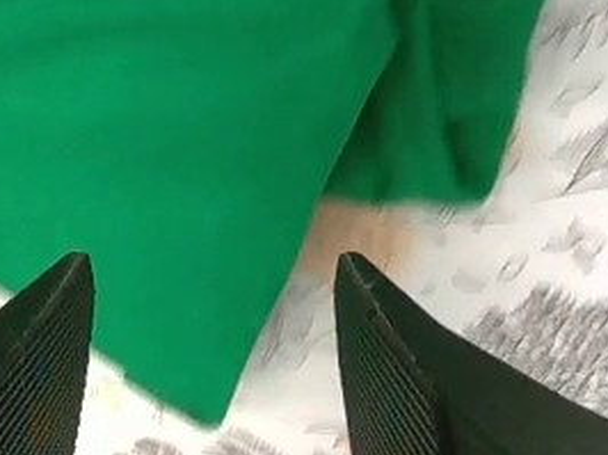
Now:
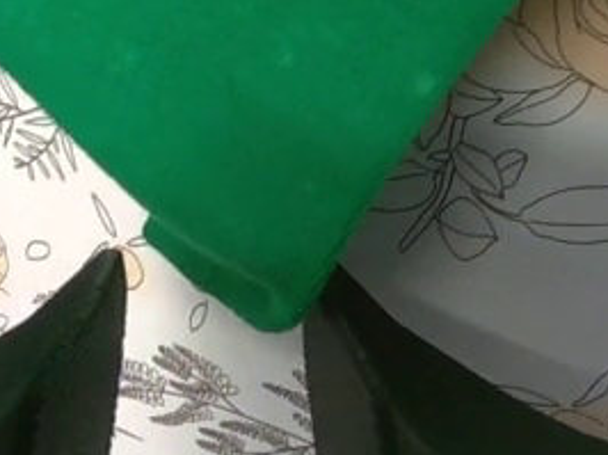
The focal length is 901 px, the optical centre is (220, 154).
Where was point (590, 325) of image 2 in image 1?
hidden
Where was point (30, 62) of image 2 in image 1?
hidden
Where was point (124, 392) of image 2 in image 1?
out of view
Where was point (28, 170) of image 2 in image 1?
hidden
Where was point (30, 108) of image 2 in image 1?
hidden
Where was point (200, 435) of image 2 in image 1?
out of view
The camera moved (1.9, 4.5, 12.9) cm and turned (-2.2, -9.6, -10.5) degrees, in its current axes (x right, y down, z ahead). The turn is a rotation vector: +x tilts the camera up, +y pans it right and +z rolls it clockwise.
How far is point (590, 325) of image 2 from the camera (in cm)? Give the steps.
Same point in image 1: hidden, so can't triangulate
Depth ~ 12.7 cm
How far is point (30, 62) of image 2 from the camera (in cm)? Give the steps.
Same point in image 1: hidden, so can't triangulate
Depth ~ 13.6 cm
